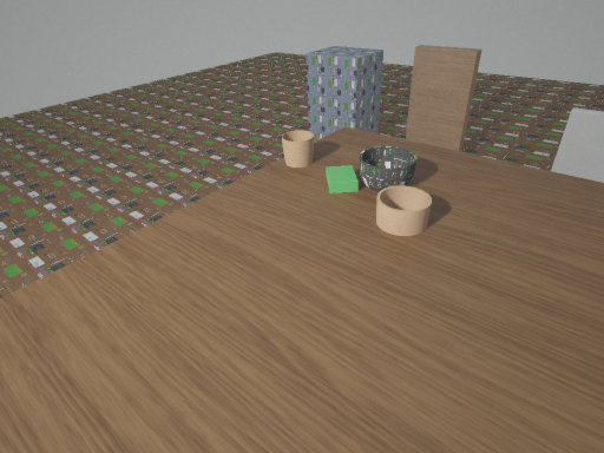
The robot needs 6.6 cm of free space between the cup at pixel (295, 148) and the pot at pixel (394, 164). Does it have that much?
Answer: Yes.
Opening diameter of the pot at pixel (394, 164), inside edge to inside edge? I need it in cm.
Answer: Approx. 9.7 cm.
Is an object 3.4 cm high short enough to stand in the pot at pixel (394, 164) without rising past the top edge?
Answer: Yes.
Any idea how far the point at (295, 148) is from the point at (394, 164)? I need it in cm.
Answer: Approx. 20.4 cm.
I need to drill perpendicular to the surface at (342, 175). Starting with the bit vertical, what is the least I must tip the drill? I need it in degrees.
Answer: Approx. 0°.
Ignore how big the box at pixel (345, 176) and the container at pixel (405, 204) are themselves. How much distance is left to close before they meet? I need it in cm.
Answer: Approx. 8.1 cm.
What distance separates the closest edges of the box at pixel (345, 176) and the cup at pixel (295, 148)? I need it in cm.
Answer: Approx. 6.6 cm.
